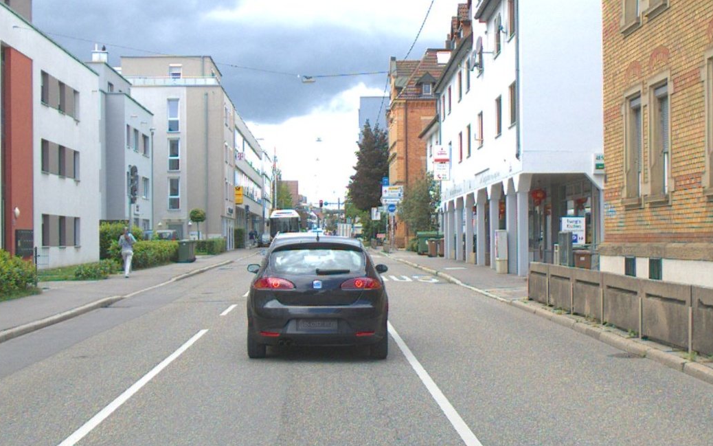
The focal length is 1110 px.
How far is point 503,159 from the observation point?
38835mm

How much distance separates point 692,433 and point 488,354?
5583 millimetres

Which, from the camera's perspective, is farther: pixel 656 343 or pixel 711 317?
pixel 656 343

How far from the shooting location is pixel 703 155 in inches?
712

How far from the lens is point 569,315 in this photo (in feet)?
64.1

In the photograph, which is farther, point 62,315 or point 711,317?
point 62,315

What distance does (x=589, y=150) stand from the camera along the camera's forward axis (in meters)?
34.4

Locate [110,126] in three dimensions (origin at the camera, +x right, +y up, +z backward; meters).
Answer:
(-14.75, 5.50, -66.41)

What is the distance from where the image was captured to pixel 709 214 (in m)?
17.8

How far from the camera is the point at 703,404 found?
401 inches

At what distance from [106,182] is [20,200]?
884 inches

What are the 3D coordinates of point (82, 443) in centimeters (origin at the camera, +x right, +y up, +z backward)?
(-203, -155, -819)

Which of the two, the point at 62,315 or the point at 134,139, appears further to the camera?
the point at 134,139

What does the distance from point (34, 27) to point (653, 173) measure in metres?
31.7

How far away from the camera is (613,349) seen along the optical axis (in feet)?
49.7

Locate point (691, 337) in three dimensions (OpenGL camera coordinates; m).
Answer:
(4.08, -1.33, -13.53)

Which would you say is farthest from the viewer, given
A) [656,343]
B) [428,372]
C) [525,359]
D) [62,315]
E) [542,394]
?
[62,315]

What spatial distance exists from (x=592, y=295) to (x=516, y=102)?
16.9 meters

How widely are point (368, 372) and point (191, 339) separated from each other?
4746mm

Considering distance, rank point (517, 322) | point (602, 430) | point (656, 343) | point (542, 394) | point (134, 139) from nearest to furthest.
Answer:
point (602, 430) → point (542, 394) → point (656, 343) → point (517, 322) → point (134, 139)

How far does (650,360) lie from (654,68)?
8.47 metres

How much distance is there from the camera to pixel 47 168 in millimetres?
47998

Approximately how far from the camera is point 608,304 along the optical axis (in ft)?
57.0
